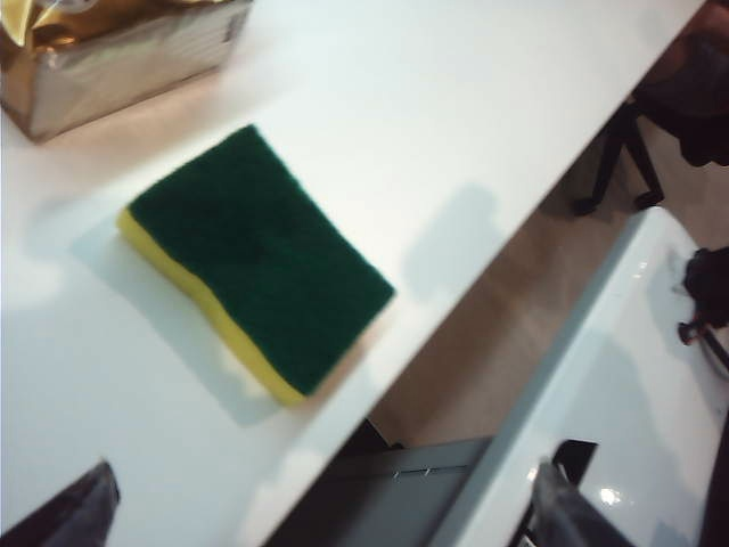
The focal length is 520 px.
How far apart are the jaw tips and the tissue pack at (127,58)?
17.8 cm
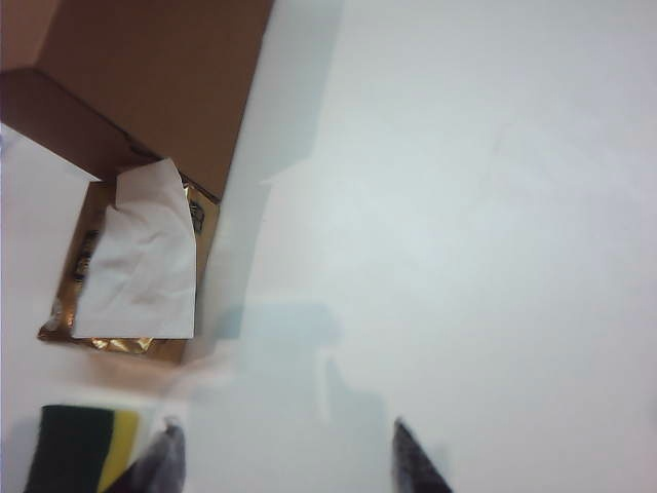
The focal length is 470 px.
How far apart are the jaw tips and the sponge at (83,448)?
31.7 cm
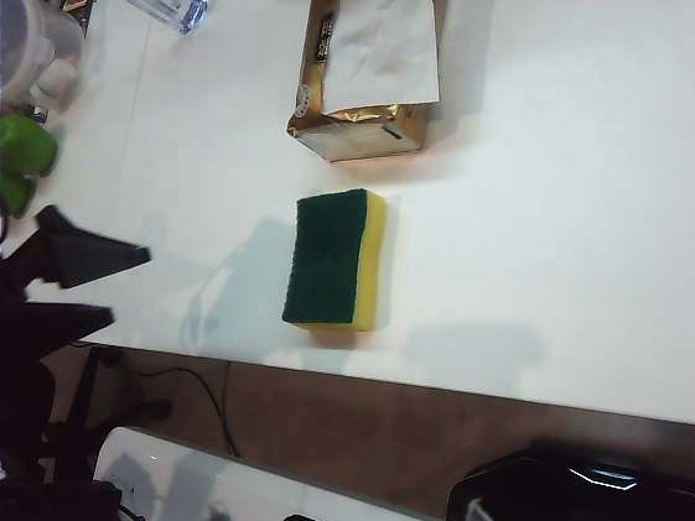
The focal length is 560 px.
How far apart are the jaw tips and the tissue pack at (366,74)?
36.1 cm
